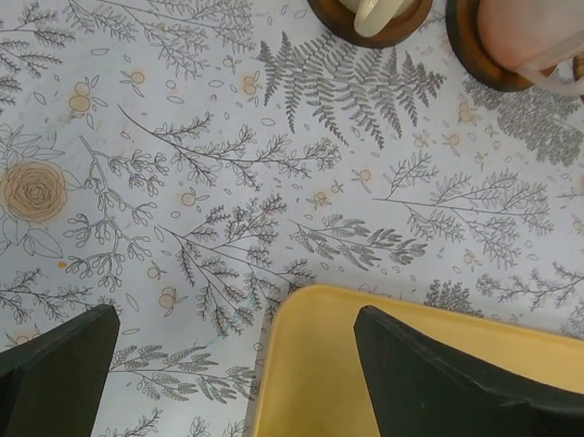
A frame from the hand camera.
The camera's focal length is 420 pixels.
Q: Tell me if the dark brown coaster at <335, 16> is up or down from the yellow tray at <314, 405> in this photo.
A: Up
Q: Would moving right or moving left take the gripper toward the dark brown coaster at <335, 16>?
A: Right
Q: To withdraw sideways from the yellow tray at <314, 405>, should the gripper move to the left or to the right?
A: Left
